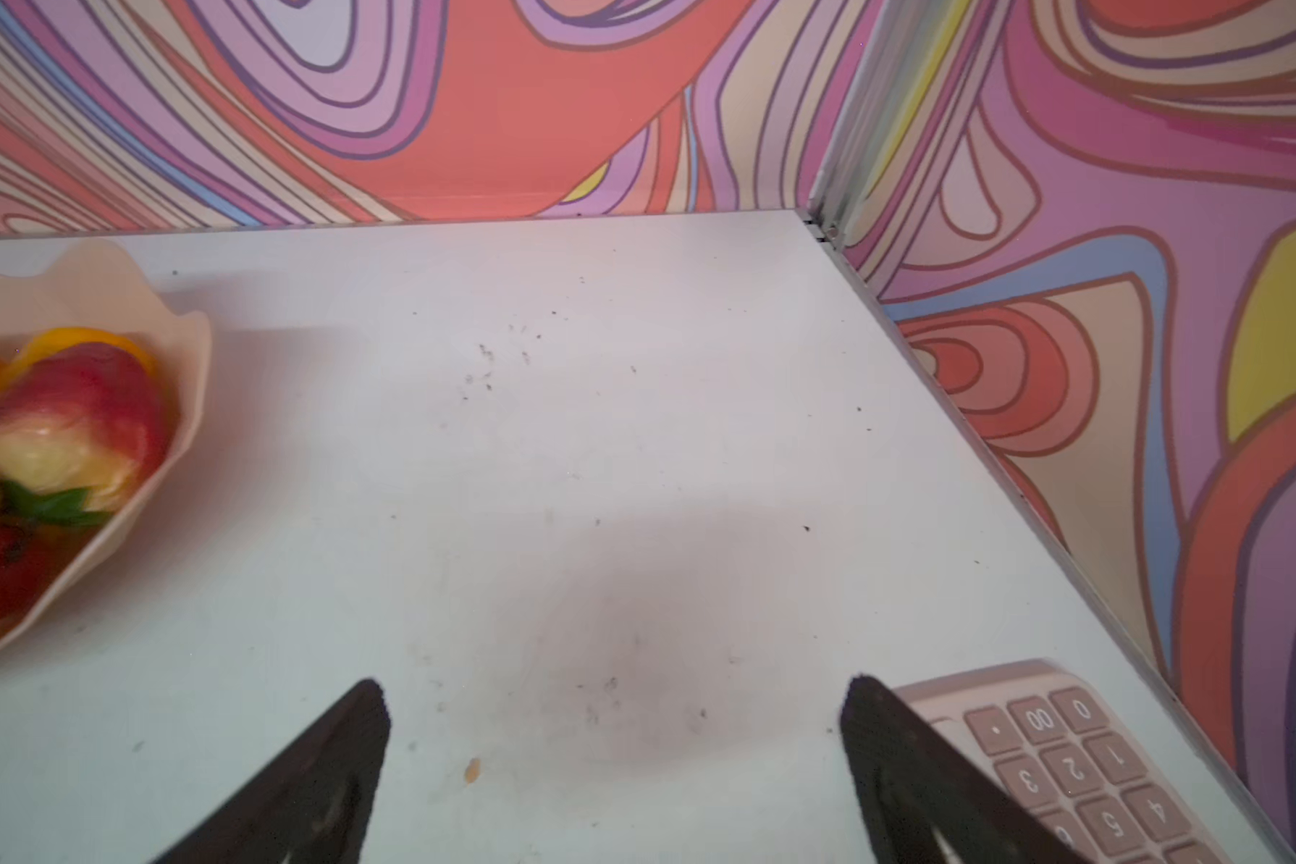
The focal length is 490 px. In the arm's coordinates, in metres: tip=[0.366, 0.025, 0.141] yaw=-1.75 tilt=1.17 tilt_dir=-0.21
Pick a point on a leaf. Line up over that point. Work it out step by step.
Leaf: at (59, 509)
Going straight down, the gripper lands at: (585, 789)
Error right in the picture ≈ -0.212 m
Error up in the picture ≈ 0.082 m
Picture right, in the arm's axes = (cos(yaw), sin(yaw)) = (cos(-1.75), sin(-1.75)) = (-0.178, -0.984)
Picture up, in the arm's axes = (-sin(yaw), cos(yaw)) = (0.984, -0.178)
Move = error right × picture right + error up × picture up = -0.212 × (-0.178, -0.984) + 0.082 × (0.984, -0.178) = (0.118, 0.194) m
Target = tip + move = (0.366, 0.025) + (0.118, 0.194) = (0.484, 0.219) m
Length of the move = √(0.118² + 0.194²) = 0.227 m
Lined up before moving (within 0.02 m)? 0.227 ≥ 0.02, so no
